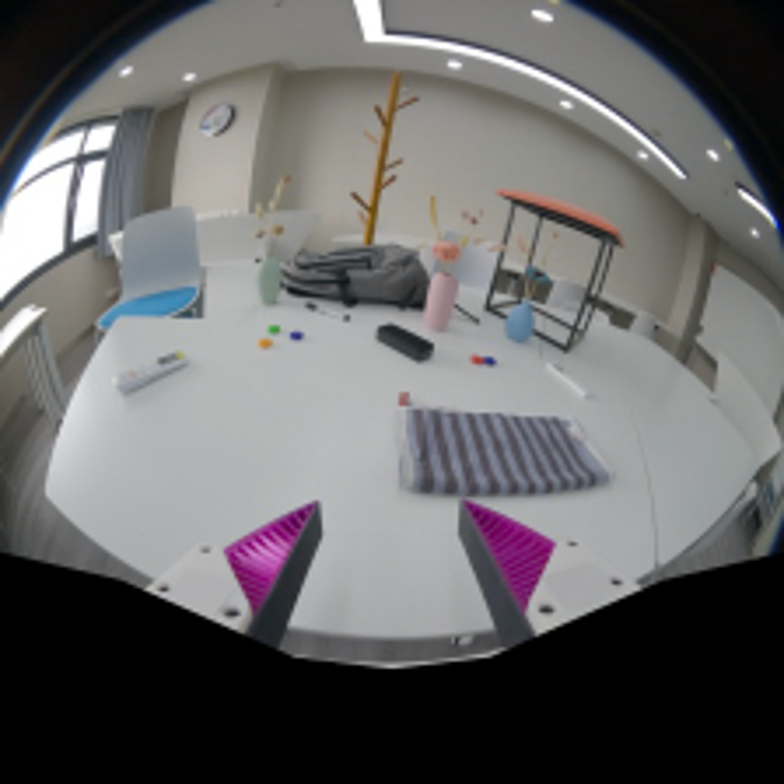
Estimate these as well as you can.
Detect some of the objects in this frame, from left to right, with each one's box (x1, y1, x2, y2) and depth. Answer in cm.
- blue and white chair: [94, 206, 203, 332]; 96.2 cm
- white remote control: [112, 350, 189, 396]; 39.5 cm
- green vase: [259, 256, 284, 304]; 75.1 cm
- gray backpack: [284, 245, 430, 308]; 84.8 cm
- black case: [378, 326, 434, 360]; 65.8 cm
- striped cloth: [399, 406, 609, 497]; 42.1 cm
- pink vase: [424, 273, 458, 332]; 74.6 cm
- blue vase: [504, 301, 536, 343]; 81.9 cm

